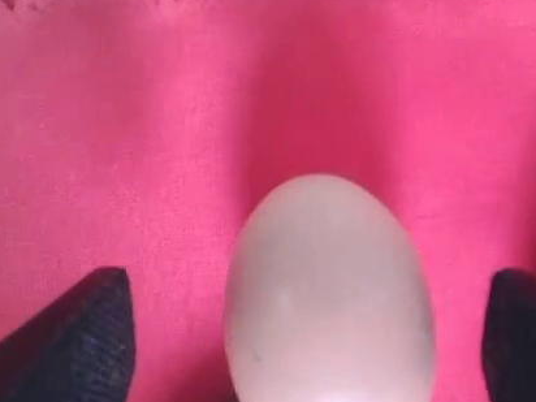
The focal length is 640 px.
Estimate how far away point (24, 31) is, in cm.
14.5
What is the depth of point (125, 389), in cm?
11.4
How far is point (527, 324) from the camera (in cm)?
10.0
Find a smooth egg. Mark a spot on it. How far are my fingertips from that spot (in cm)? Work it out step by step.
Where the fingertips would meet: pixel (315, 316), depth ~ 12.0 cm
Smooth egg: pixel (331, 318), depth ~ 10.8 cm
Forward = object depth - fingertip depth = 10.8 - 12.0 = -1.2 cm
Right of the fingertips ~ 0.2 cm
Down from the fingertips ~ -0.3 cm
Total distance = sqrt(forward**2 + right**2 + down**2) = sqrt((-1.2)**2 + 0.2**2 + (-0.3)**2) = 1.3 cm
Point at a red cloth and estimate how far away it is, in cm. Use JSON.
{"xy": [449, 38], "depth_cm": 15.0}
